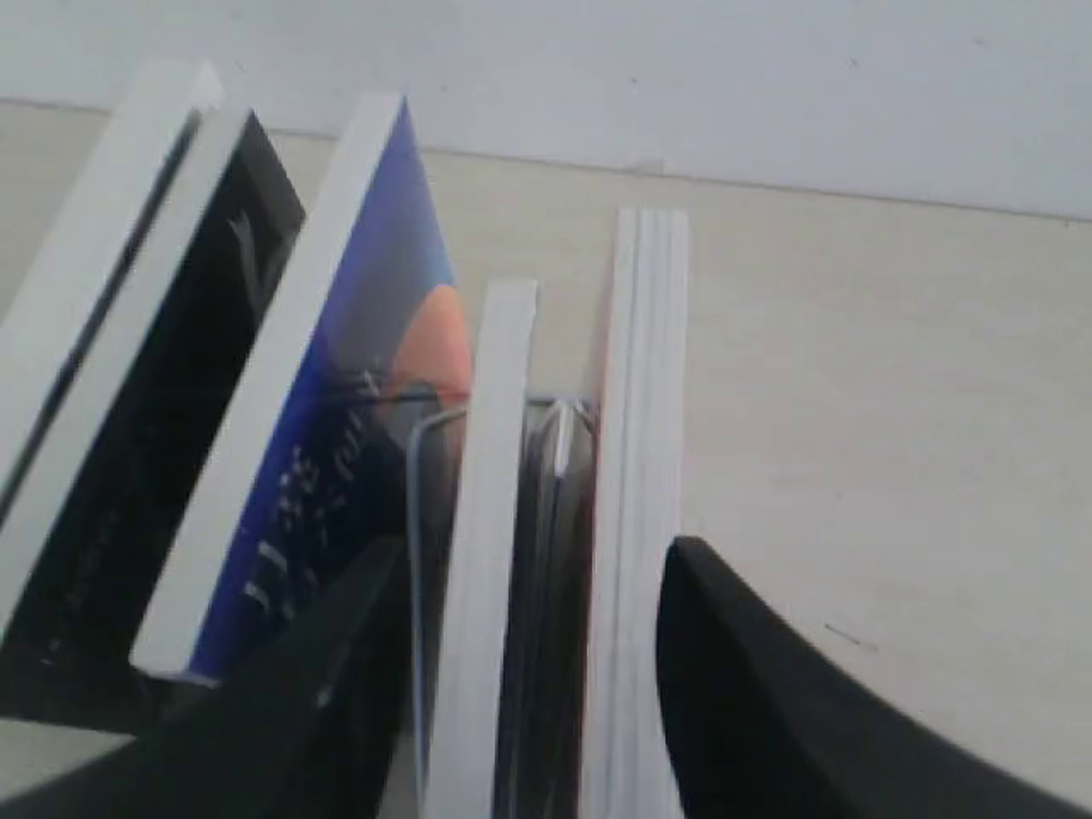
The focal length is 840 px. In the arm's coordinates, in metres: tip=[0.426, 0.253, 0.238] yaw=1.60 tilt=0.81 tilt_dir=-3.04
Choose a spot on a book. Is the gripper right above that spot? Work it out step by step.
Book: at (99, 502)
Where the gripper would land: (570, 716)
Error right in the image ≈ -0.091 m
Error up in the image ≈ 0.027 m
Image right, in the arm's axes = (cos(yaw), sin(yaw)) = (cos(1.60), sin(1.60)) = (-0.029, 1.000)
Image up, in the arm's axes = (-sin(yaw), cos(yaw)) = (-1.000, -0.029)
Move = error right × image right + error up × image up = -0.091 × (-0.029, 1.000) + 0.027 × (-1.000, -0.029) = (-0.024, -0.092) m
Target = tip + move = (0.426, 0.253) + (-0.024, -0.092) = (0.402, 0.161) m
Length of the move = √((-0.024)² + (-0.092)²) = 0.095 m
Lined up (within 0.02 m)? 0.095 ≥ 0.02, so no
